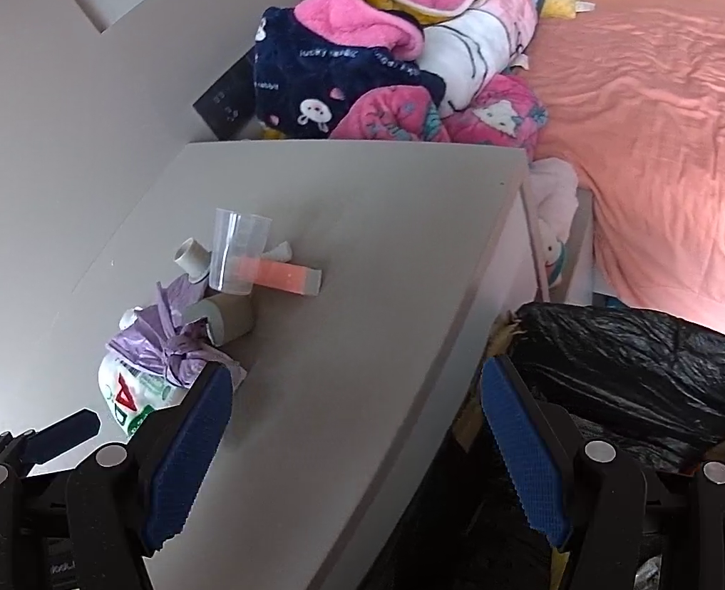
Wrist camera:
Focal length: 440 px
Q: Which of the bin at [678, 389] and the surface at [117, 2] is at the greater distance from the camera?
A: The surface at [117, 2] is the more distant one.
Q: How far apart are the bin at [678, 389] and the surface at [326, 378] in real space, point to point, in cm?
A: About 27.4 cm, straight-line.
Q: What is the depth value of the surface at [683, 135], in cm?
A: The surface at [683, 135] sits about 56.0 cm away.
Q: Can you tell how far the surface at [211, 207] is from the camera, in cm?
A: 45.2 cm, roughly.
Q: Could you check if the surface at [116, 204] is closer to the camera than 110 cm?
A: yep
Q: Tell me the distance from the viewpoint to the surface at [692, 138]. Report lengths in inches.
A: 21.6 in.
